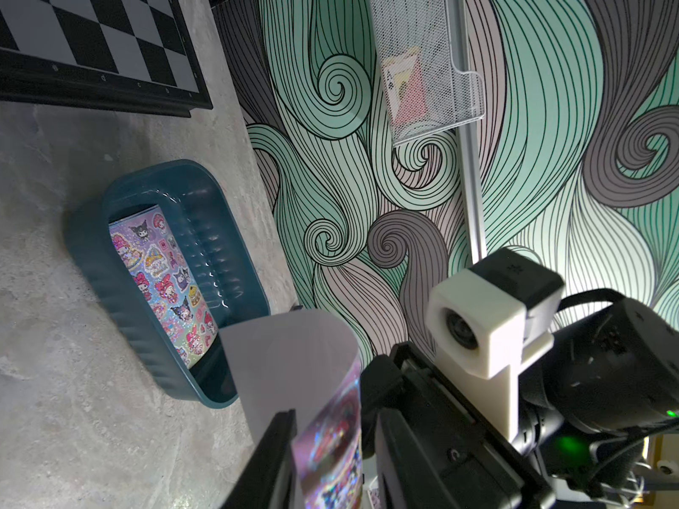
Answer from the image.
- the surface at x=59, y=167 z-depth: 25.1 centimeters
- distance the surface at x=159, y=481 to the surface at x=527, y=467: 34.1 centimeters
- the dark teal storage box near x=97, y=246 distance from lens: 23.1 centimeters
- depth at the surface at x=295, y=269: 72.9 centimeters
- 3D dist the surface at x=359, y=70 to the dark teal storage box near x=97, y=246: 52.5 centimeters
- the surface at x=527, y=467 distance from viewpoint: 13.6 centimeters
